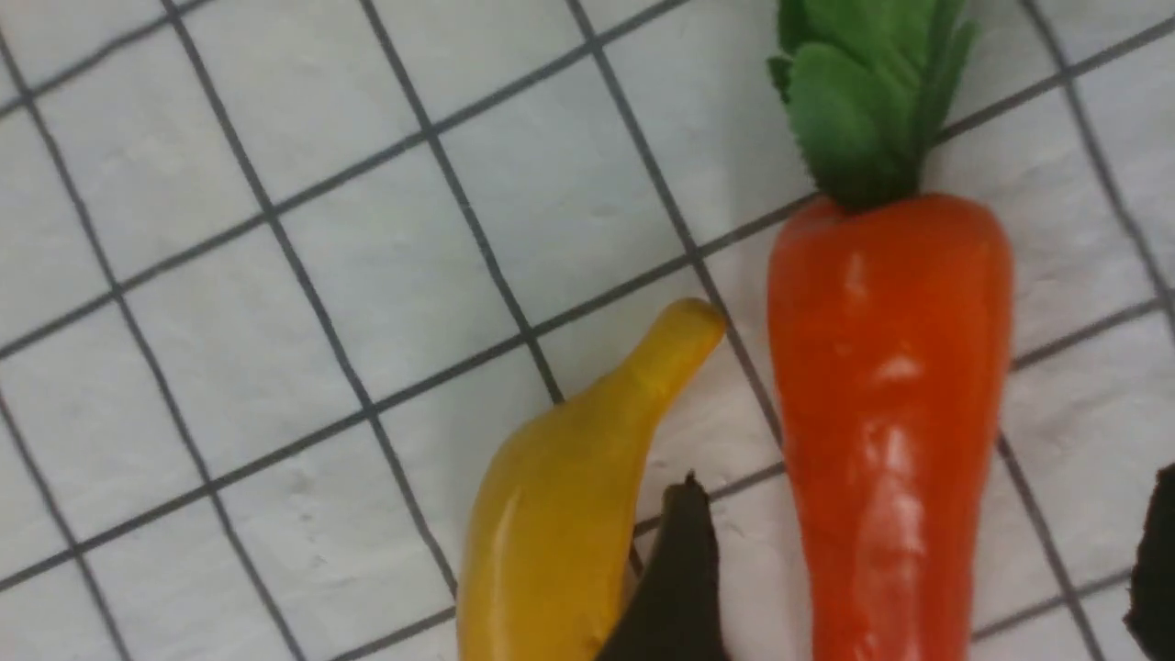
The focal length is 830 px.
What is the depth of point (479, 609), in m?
0.15
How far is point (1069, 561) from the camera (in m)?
0.18
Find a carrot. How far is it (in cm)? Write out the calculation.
Position in the image: (891, 258)
Endpoints: (769, 330), (1010, 330)
Apparent span = 1010 − 769 = 241 px
Physical span ≈ 4.1 cm
Distance = focal length × physical span ÷ apparent span = 830 × 4.1 ÷ 241 = 14.1 cm
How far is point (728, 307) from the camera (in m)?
0.18
